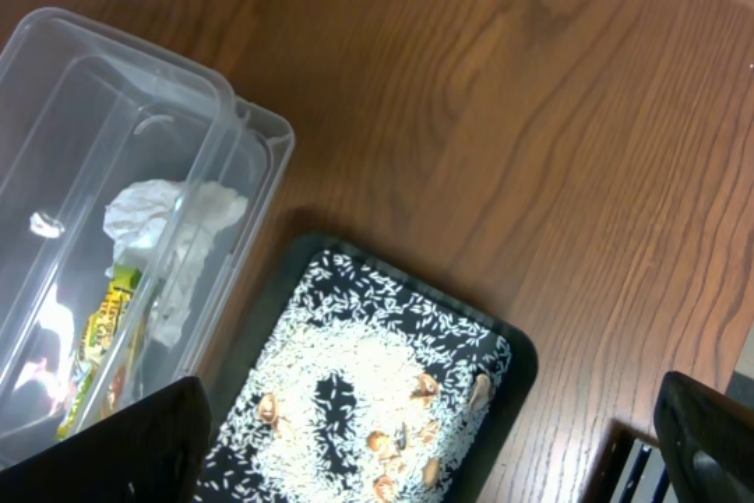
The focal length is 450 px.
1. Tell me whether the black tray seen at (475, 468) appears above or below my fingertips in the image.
In the image, the black tray seen at (475, 468) is below the fingertips.
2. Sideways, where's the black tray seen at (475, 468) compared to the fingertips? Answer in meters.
Just about 0.036m to the right.
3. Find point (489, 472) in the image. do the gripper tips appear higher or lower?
In the image, the gripper tips appear higher than point (489, 472).
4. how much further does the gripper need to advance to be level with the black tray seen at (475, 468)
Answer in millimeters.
Approx. 157mm.
